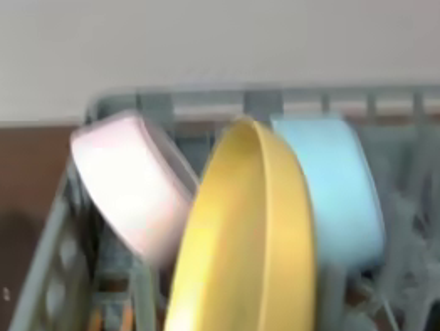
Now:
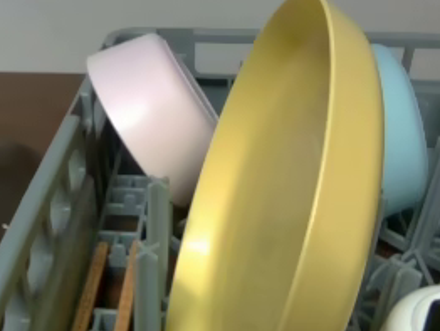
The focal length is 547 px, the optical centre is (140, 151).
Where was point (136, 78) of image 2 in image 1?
[118, 164]
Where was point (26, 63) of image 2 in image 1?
[16, 117]
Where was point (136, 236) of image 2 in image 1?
[128, 303]
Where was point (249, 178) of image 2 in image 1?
[223, 255]
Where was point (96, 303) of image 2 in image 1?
out of view
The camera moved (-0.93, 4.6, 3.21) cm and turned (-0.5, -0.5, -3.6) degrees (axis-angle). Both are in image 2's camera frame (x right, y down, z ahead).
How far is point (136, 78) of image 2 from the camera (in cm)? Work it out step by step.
Match in image 1: (118, 164)
Lens distortion: small
Without the rotation = (118, 164) rotated by (0.5, 0.5, 3.6) degrees = (122, 158)
Shift in y = 158 - 78 = 80 px
Pixels from centre = 158 - 151 = 7 px
Depth = (focal length · move down - pixels from centre · move ahead) / shift = (547 · 4.6 - 7 · 3.21) / 80 = (2516.2 - 22.47) / 80 = 2493.73 / 80 = 31.2 cm
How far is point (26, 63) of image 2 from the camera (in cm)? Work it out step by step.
Match in image 1: (16, 117)
Lens distortion: small
Without the rotation = (16, 117) rotated by (0.5, 0.5, 3.6) degrees = (23, 105)
Shift in y = 105 - 63 = 42 px
Pixels from centre = 105 - 151 = -46 px
Depth = (focal length · move down - pixels from centre · move ahead) / shift = (547 · 4.6 - (-46) · 3.21) / 42 = (2516.2 - (-147.66)) / 42 = 2663.86 / 42 = 63.4 cm
